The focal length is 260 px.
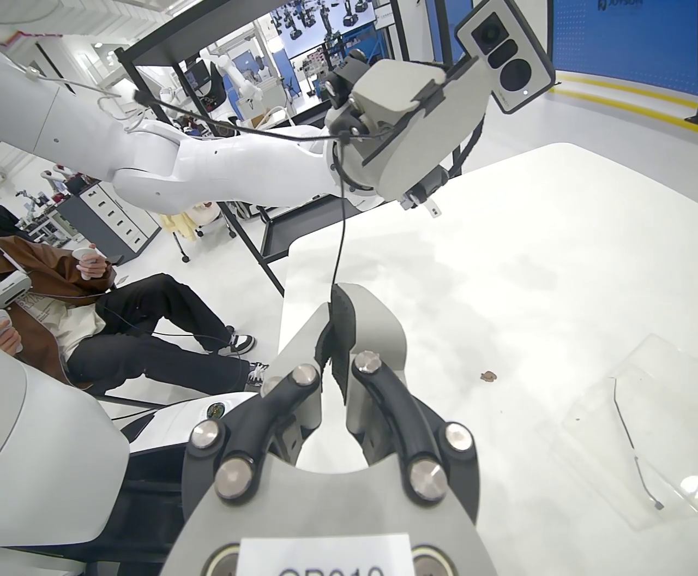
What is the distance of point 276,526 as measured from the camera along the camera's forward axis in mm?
53

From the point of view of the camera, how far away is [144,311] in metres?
0.99

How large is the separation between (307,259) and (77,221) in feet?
10.59

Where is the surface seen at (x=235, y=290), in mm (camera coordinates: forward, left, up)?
(1648, 647, 4)

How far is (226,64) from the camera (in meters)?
1.78

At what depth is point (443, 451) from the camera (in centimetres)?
6.7

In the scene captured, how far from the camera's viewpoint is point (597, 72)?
1.51 meters

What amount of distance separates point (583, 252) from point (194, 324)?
1.20 metres

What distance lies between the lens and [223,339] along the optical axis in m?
1.18

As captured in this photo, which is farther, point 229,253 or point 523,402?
point 229,253

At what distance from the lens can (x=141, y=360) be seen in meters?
0.85

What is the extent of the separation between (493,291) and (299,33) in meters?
3.56

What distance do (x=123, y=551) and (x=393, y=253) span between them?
2.326ft

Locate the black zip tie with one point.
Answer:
(344, 220)

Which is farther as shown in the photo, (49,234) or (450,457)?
(49,234)

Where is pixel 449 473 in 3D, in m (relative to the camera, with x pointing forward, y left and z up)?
(0.064, -0.027, -0.044)

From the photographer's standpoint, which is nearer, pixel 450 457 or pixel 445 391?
pixel 450 457

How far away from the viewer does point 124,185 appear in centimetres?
34.4
